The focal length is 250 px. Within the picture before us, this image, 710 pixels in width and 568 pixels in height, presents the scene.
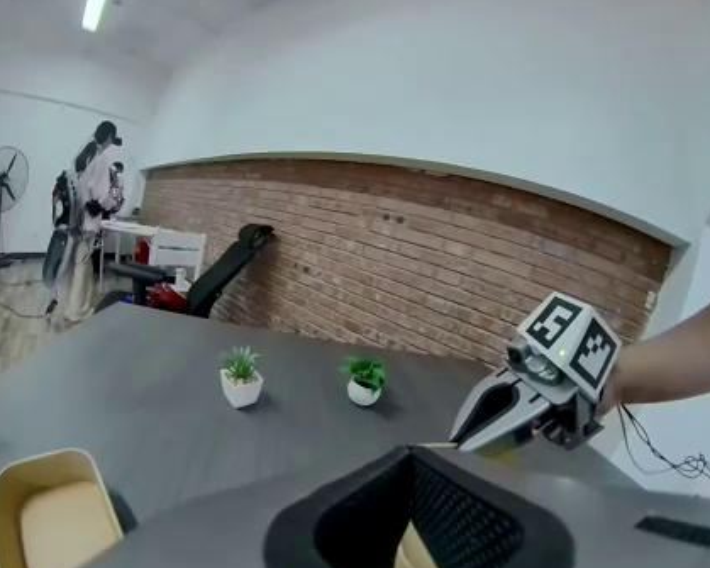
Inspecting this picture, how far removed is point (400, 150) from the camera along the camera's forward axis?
98.2 cm

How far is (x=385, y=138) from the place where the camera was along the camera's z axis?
1024mm

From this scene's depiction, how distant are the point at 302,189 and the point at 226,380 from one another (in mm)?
1302

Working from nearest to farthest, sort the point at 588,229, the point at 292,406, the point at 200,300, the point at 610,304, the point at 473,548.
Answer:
1. the point at 473,548
2. the point at 292,406
3. the point at 610,304
4. the point at 588,229
5. the point at 200,300

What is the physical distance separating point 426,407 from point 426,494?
464 millimetres

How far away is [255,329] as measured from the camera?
0.681 metres

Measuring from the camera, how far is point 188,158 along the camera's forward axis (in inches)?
85.78

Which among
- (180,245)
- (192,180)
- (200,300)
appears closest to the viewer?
(200,300)

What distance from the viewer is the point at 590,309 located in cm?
16.3

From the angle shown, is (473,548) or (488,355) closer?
(473,548)

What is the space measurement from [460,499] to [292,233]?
1530mm

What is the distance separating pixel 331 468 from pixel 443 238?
0.925 m

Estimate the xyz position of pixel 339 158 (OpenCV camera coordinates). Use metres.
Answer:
(-0.088, -0.621, 1.240)

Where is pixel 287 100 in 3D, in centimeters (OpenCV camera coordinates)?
(-43.3, -109.5, 140.9)

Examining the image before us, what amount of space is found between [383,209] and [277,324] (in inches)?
36.32

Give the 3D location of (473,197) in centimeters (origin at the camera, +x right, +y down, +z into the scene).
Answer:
(46.0, -35.9, 93.9)

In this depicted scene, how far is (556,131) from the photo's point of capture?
2.138 ft

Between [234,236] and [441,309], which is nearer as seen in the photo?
[441,309]

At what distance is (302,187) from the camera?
4.811 ft

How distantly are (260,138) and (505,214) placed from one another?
4.876ft

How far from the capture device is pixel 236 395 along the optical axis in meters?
0.360

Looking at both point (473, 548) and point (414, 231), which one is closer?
point (473, 548)

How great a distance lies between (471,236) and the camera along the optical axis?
0.938 m
